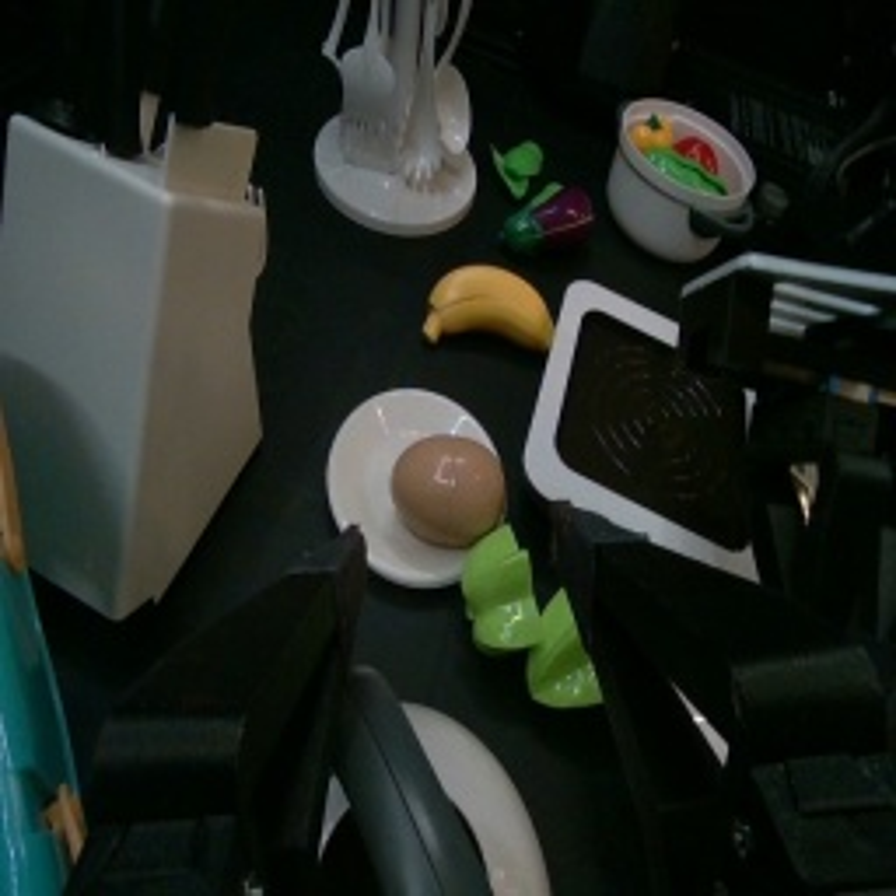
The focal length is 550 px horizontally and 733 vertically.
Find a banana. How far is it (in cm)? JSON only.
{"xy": [470, 295], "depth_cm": 37.4}
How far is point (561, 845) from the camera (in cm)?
24.3
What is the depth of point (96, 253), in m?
0.198
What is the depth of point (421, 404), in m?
0.339
